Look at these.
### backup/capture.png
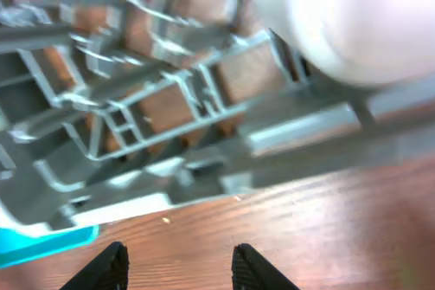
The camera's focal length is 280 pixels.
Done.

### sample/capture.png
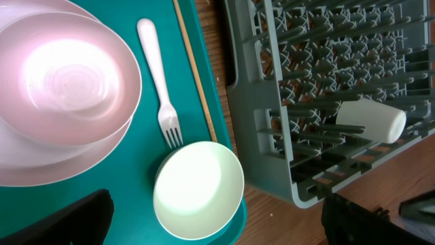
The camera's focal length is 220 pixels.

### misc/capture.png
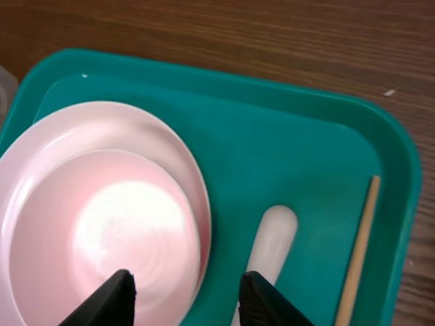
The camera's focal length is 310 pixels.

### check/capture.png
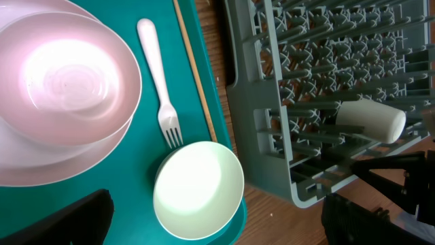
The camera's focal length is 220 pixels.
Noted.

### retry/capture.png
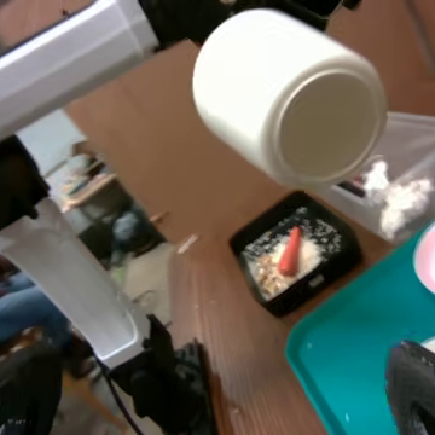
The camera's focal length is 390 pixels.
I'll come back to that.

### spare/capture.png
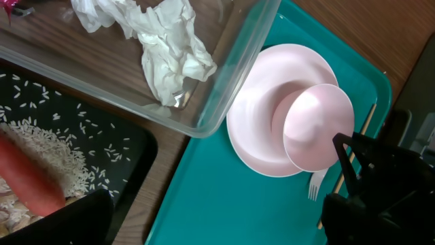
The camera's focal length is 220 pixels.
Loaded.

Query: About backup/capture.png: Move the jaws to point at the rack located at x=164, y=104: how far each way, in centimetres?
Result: left: 1.2 and up: 1.7
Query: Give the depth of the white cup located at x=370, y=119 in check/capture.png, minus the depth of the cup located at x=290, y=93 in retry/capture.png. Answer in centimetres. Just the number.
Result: 21.7
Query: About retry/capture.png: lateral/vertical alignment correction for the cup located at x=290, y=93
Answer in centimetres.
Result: right: 2.4 and up: 5.3
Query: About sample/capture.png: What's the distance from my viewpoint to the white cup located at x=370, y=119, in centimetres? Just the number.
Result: 35.9
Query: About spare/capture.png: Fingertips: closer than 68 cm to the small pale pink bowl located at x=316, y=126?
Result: yes
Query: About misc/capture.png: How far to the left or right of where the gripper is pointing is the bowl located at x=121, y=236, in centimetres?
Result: left: 4.6
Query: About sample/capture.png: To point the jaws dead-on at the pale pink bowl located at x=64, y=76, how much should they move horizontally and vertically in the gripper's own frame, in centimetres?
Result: left: 16.4 and up: 1.5
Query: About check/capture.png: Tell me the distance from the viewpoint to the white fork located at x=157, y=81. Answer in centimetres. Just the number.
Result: 27.1
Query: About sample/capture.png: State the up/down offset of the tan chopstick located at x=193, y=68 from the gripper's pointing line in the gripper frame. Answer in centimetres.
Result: up: 0.7
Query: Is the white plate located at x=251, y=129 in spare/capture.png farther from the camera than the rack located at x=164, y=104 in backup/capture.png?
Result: yes
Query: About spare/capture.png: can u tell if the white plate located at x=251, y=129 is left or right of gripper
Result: right
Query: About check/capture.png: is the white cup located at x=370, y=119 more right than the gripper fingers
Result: yes
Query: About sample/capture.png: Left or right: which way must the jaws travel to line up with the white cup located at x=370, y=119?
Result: right
